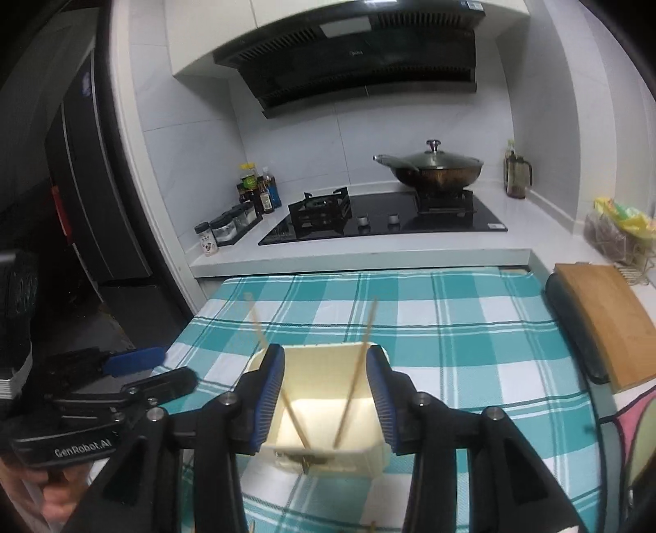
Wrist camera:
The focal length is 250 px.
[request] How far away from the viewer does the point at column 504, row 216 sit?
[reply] Roughly 63.2 centimeters
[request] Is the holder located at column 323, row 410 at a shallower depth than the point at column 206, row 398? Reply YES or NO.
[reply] YES
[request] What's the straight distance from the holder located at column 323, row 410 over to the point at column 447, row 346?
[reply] Roughly 23.3 centimeters
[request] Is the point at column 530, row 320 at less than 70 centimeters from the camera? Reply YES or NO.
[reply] YES
